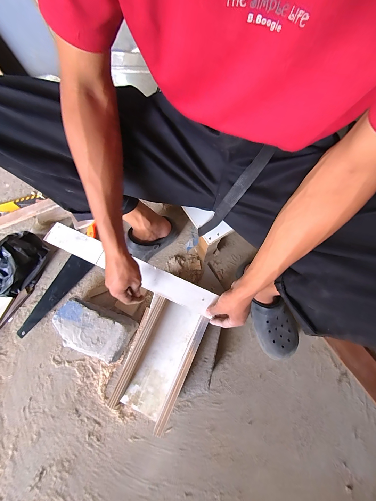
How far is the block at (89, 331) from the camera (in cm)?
60.9
